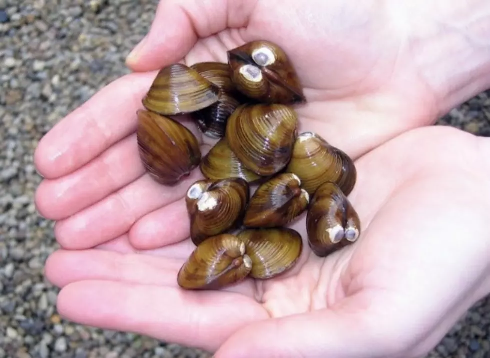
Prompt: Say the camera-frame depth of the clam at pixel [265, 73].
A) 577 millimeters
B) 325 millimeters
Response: B) 325 millimeters

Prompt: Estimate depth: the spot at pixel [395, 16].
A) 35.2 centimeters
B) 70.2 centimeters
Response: A) 35.2 centimeters

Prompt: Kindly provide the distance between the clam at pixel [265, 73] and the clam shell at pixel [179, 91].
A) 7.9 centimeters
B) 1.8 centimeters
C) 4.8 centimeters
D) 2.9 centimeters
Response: D) 2.9 centimeters

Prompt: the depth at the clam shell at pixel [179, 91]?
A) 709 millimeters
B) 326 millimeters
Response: B) 326 millimeters

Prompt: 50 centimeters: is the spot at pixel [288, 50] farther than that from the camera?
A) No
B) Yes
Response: A) No

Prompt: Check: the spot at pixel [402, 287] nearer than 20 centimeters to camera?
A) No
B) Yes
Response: A) No

